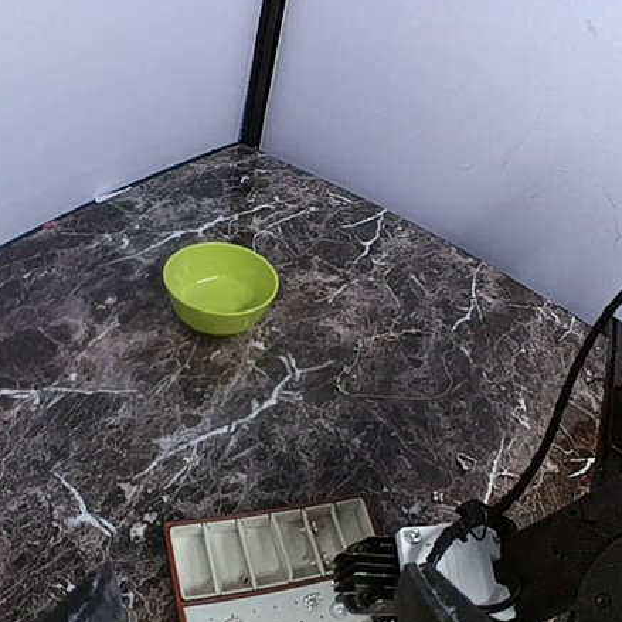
Input: Teleop here, how wide is the bowl at (223, 285) so I can set the jaws?
a. 4.3 inches
b. 8.7 inches
Output: a
Input: Quick one: depth of the bowl at (223, 285)?
a. 29.7 inches
b. 14.1 inches
c. 20.5 inches
d. 9.7 inches
Output: c
